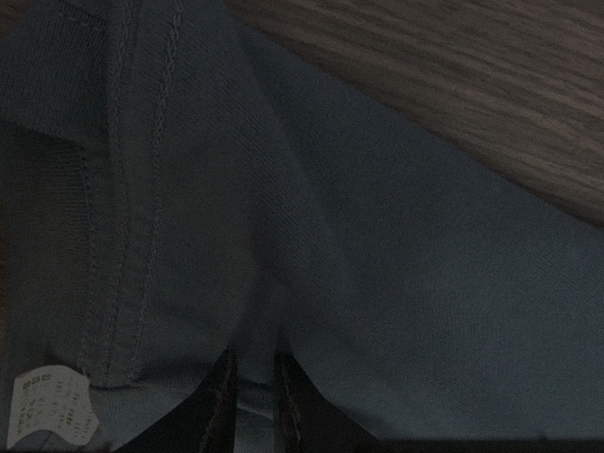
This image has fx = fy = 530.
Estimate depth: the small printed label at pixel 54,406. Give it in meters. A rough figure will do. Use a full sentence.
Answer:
The range from the camera to the small printed label at pixel 54,406 is 0.16 meters.
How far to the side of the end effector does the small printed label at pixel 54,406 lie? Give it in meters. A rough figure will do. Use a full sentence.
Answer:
Measured sideways from the fingers, the position of the small printed label at pixel 54,406 is 0.06 meters left.
